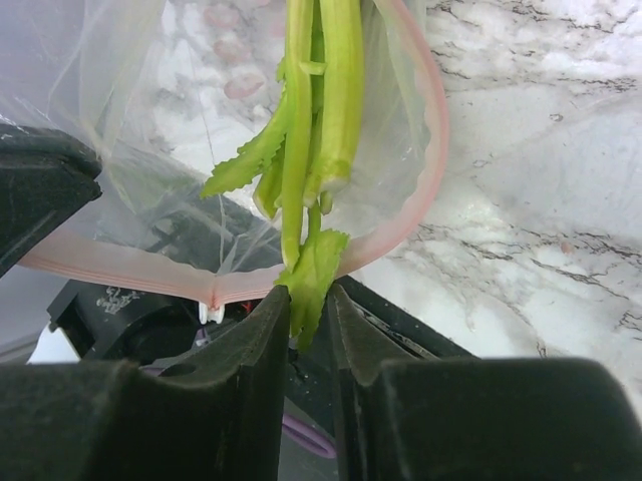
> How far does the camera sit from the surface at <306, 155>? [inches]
7.4 in
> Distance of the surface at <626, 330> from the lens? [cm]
20.2 cm
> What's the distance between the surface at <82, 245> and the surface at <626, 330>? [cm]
25.3 cm
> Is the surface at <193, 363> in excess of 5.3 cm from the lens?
Yes
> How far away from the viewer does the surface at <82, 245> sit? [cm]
13.4 cm
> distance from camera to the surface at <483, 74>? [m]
0.215 m
